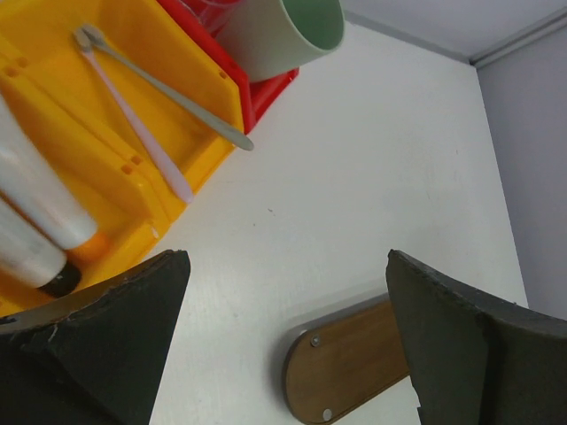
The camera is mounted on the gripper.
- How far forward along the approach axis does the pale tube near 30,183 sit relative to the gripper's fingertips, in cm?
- Roughly 7.8 cm.
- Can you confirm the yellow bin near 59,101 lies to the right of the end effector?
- no
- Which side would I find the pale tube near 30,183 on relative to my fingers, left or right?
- Left, no doubt.
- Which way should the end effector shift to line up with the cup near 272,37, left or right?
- It's left for the cup near 272,37.
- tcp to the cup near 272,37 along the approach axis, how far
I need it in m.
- 0.227 m forward.
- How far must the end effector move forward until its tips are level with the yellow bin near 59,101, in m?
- Approx. 0.118 m.
